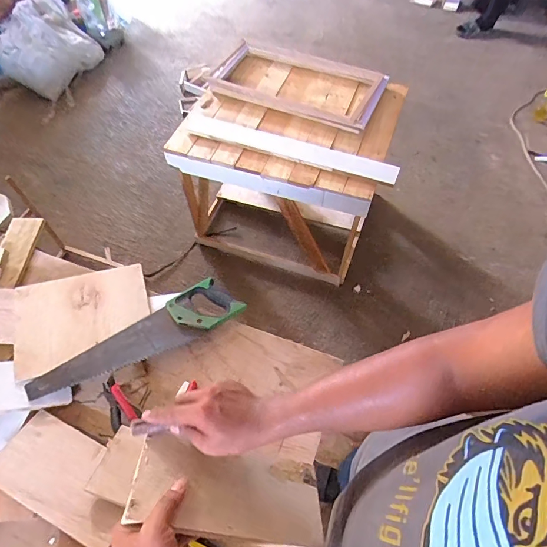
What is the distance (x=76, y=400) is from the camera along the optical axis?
76.1 cm

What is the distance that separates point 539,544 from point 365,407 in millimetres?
235

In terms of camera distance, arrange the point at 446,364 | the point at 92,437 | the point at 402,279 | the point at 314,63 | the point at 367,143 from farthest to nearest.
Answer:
1. the point at 402,279
2. the point at 314,63
3. the point at 367,143
4. the point at 92,437
5. the point at 446,364

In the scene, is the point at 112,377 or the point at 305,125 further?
the point at 305,125

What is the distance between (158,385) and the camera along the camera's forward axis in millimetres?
777

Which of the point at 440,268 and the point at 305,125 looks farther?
the point at 440,268

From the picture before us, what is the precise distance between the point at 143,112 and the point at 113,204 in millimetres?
734

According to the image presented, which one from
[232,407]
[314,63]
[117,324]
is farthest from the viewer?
[314,63]

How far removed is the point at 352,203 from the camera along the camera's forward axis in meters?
1.275

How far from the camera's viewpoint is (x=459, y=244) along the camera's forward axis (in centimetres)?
182.2

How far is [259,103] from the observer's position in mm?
1502

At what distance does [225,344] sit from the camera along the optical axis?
0.828m

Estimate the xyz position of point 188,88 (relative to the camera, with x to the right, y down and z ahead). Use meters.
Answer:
(-0.542, -1.186, 2.465)

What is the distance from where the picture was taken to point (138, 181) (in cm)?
216.6

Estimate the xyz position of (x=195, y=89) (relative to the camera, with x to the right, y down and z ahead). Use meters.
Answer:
(-0.489, -1.161, 2.429)

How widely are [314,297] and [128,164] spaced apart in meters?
1.343

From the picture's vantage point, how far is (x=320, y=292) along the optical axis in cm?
177.1

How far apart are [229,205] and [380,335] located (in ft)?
3.172

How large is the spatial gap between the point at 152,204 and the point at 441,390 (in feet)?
6.304

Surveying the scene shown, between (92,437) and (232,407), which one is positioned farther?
(92,437)

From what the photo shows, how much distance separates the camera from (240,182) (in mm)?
1398

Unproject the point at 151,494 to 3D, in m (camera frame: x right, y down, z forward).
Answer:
(-0.143, 0.258, 0.446)

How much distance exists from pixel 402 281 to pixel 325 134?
74.3 centimetres
